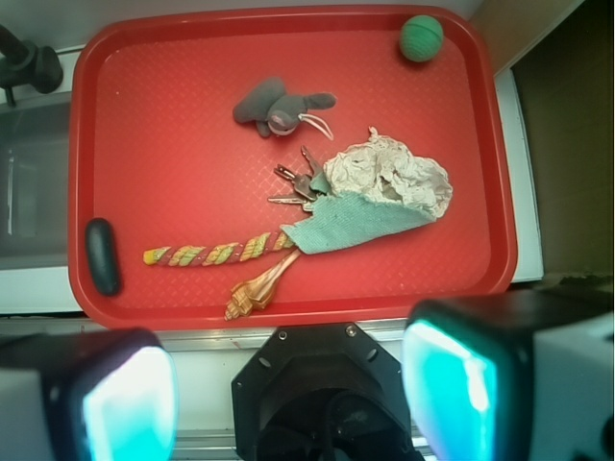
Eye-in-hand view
> If someone pokes the right side of the ball from the camera's perspective, does it slide farther or closer with respect to the pickle?
Closer.
> Shifting the mouse which way, right or left in the camera view, would widen the horizontal gap between it and the pickle?
Right.
> If a robot misplaced the ball onto the mouse's location, which direction in the image fixes it, left or right?
Right.
> In pixel coordinates where y counts downward from the top row, which of the ball or the keys near (296, 185) has the smaller y value?
The ball.
